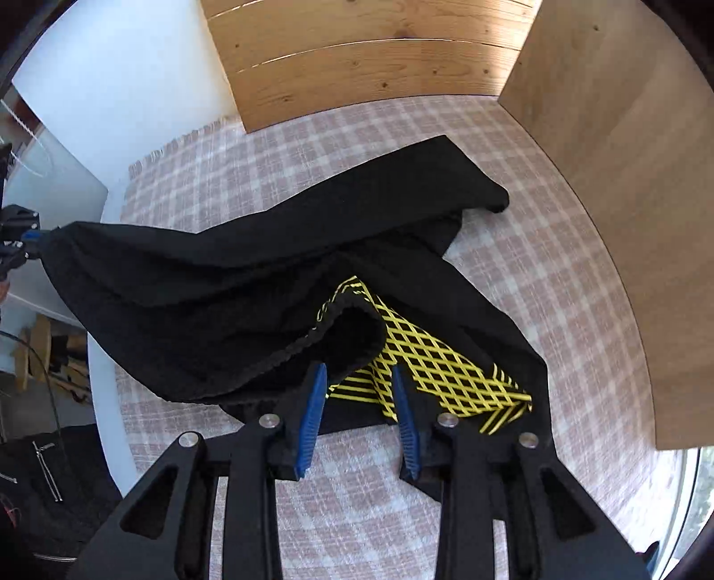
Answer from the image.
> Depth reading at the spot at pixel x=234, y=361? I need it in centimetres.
19.9 centimetres
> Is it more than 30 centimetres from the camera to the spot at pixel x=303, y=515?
no
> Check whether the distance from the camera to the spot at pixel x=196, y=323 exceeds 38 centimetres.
no
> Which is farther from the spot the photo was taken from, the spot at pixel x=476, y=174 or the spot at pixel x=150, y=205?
the spot at pixel x=150, y=205
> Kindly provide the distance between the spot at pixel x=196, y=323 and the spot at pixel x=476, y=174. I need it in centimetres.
27.9 centimetres
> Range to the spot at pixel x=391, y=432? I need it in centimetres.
18.7 centimetres
